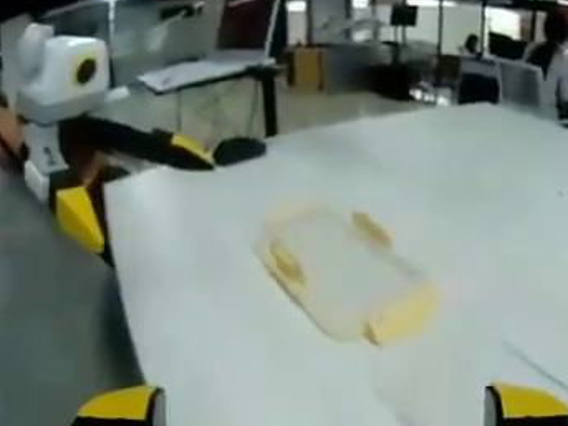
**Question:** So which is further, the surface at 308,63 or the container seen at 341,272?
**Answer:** surface at 308,63

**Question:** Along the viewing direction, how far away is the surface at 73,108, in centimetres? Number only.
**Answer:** 24.8

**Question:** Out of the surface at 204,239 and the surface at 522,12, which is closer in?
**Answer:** surface at 204,239

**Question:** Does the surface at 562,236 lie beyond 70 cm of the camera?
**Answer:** no

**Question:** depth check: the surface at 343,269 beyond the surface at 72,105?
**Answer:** yes

